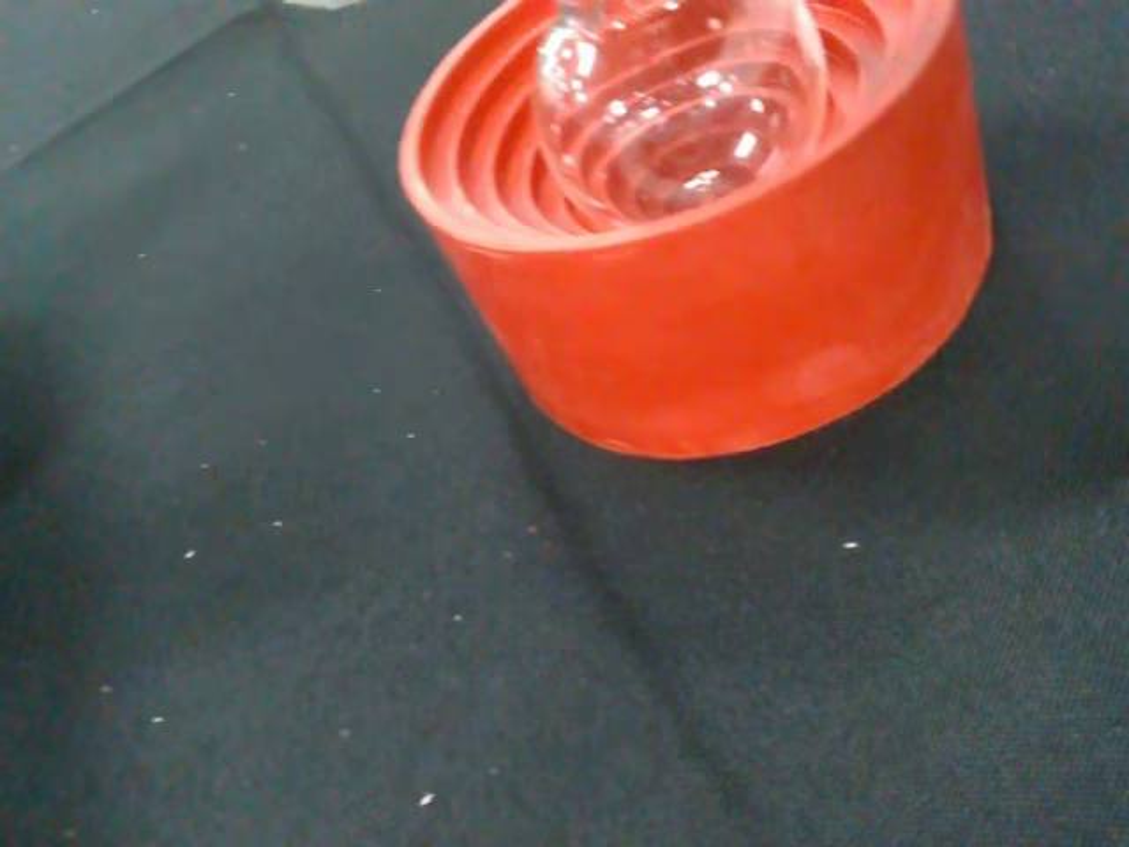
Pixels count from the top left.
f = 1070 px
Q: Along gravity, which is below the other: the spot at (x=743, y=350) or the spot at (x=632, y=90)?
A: The spot at (x=743, y=350).
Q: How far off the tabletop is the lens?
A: 5.5 inches.
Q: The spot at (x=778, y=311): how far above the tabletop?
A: 1.1 inches.
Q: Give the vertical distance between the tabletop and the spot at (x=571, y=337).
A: 1.2 inches.
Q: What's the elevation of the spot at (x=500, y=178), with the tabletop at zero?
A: 1.4 inches.
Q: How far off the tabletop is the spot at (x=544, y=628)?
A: 0.0 inches.
